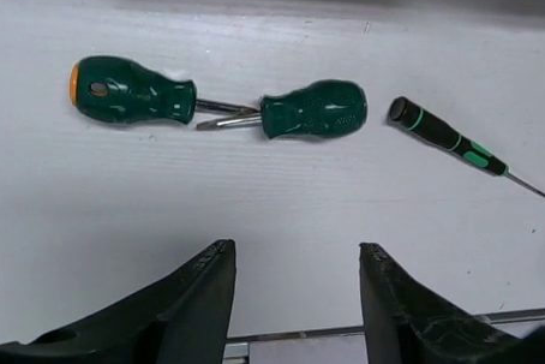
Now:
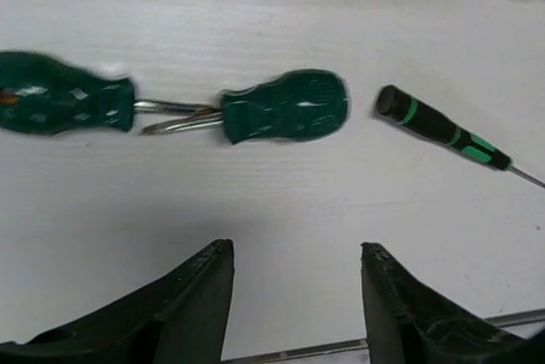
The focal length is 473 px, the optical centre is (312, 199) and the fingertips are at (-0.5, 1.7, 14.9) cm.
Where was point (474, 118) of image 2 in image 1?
[473, 128]
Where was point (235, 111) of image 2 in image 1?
[273, 111]
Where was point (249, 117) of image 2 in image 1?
[284, 116]
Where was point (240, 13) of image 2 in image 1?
[280, 34]
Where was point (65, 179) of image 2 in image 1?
[132, 164]
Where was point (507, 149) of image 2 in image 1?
[502, 156]
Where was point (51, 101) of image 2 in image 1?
[131, 95]
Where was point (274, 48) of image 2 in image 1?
[305, 63]
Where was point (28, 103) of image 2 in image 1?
[113, 96]
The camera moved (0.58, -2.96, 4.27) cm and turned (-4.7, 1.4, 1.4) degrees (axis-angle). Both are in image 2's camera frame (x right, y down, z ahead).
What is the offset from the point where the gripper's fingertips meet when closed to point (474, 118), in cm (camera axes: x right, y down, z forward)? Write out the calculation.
In image 1: (473, 128)
Lens distortion: small
Without the rotation = (473, 128) rotated by (4.7, -1.4, -1.4) degrees = (460, 85)
Disparity in y = 85 - 118 = -33 px
Pixels from centre = 85 - 199 = -114 px
Depth = (focal length · move down - pixels from centre · move ahead) / disparity = (473 · (-2.96) - (-114) · 4.27) / (-33) = (-1400.08 - (-486.78)) / (-33) = -913.3 / (-33) = 27.7 cm
Right of the camera = (x - centre x) · depth / focal length = (474 - 312) · 27.7 / 473 = 9.5 cm
Down from the camera = (y - centre y) · depth / focal length = (118 - 199) · 27.7 / 473 = -4.7 cm
From the fingertips = (right, down, depth) - fingertips = (9.5, -4.7, 27.7) - (-0.5, 1.7, 14.9) = (10.0, -6.4, 12.8) cm
Between the fingers? no
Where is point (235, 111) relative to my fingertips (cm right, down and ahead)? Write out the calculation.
In image 1: (273, 111)
Lens distortion: small
Without the rotation = (273, 111) rotated by (4.7, -1.4, -1.4) degrees = (258, 71)
Disparity in y = 71 - 111 = -40 px
Pixels from centre = 71 - 199 = -128 px
Depth = (focal length · move down - pixels from centre · move ahead) / disparity = (473 · (-2.96) - (-128) · 4.27) / (-40) = (-1400.08 - (-546.56)) / (-40) = -853.52 / (-40) = 21.3 cm
Right of the camera = (x - centre x) · depth / focal length = (235 - 312) · 21.3 / 473 = -3.5 cm
Down from the camera = (y - centre y) · depth / focal length = (111 - 199) · 21.3 / 473 = -4.0 cm
From the fingertips = (right, down, depth) - fingertips = (-3.5, -4.0, 21.3) - (-0.5, 1.7, 14.9) = (-3.0, -5.7, 6.4) cm
Between the fingers? no
